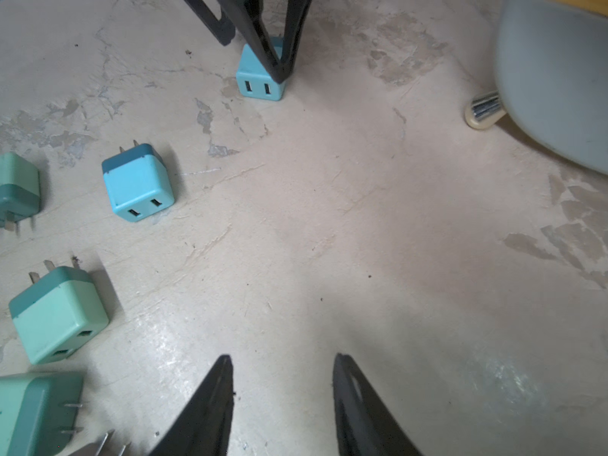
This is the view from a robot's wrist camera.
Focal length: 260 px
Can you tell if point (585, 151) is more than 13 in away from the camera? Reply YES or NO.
NO
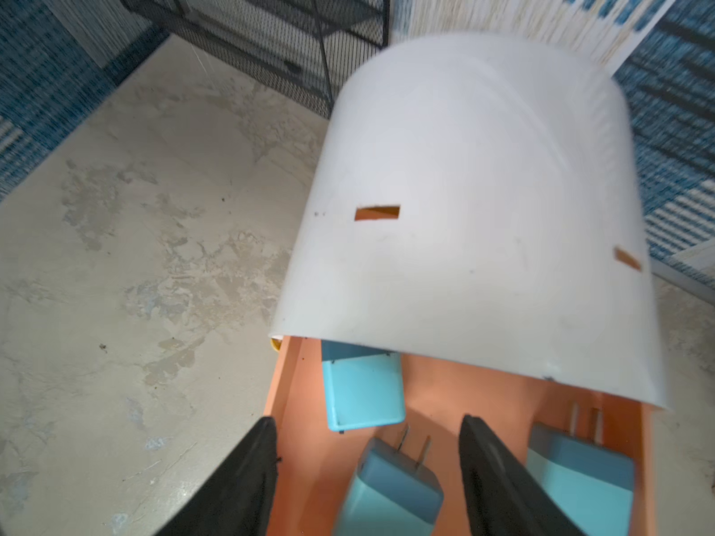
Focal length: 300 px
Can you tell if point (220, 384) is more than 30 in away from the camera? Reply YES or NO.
NO
